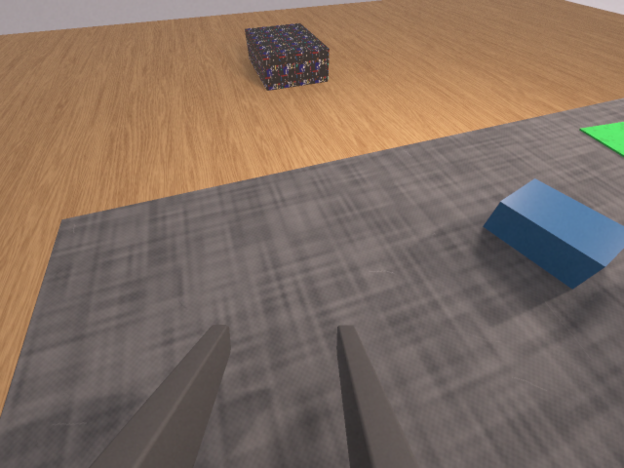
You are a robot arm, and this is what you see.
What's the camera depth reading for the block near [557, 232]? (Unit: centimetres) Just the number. 14.6
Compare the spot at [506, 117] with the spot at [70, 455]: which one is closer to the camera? spot at [70, 455]
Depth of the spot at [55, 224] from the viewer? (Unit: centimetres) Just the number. 122.1
